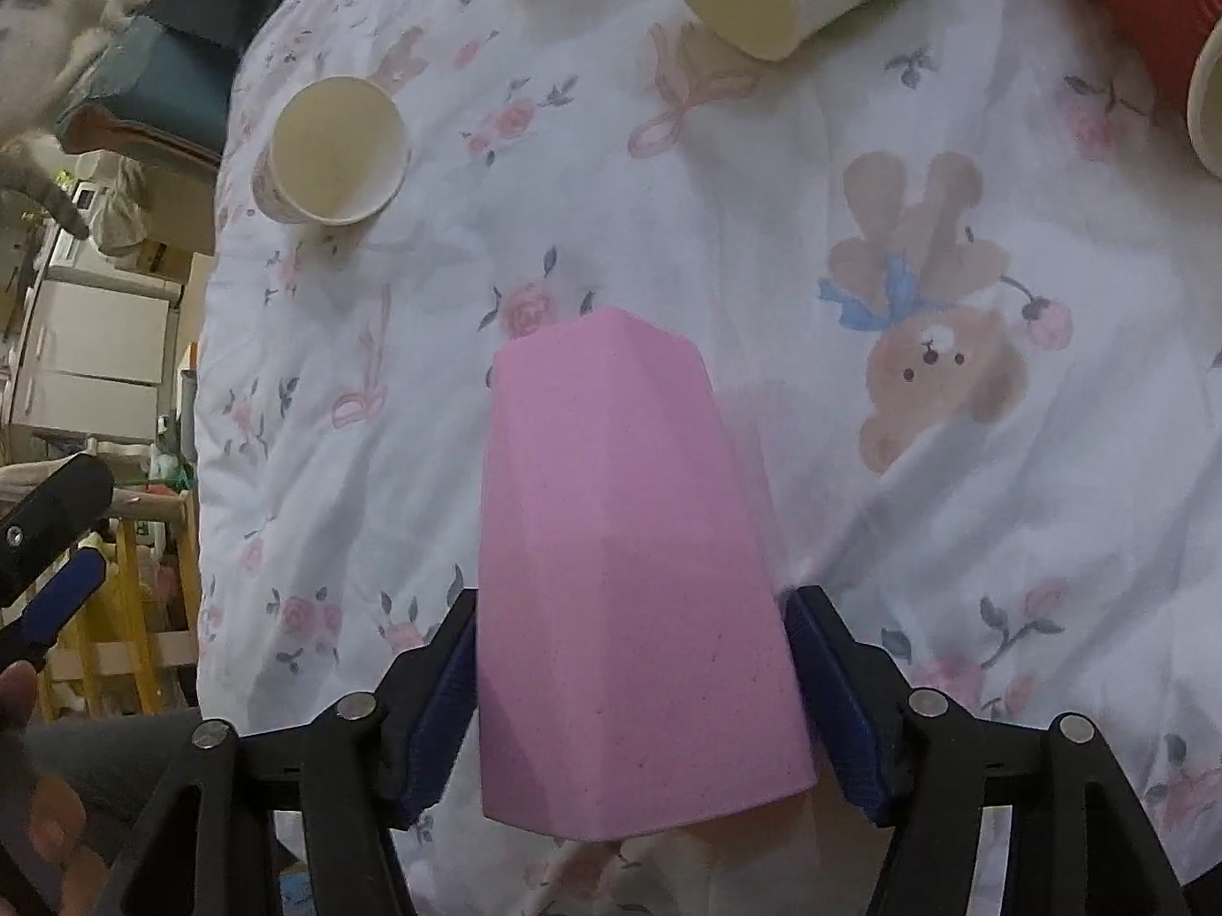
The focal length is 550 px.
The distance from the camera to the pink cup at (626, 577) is 8.7 centimetres.
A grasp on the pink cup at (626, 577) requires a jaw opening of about 5.4 centimetres.
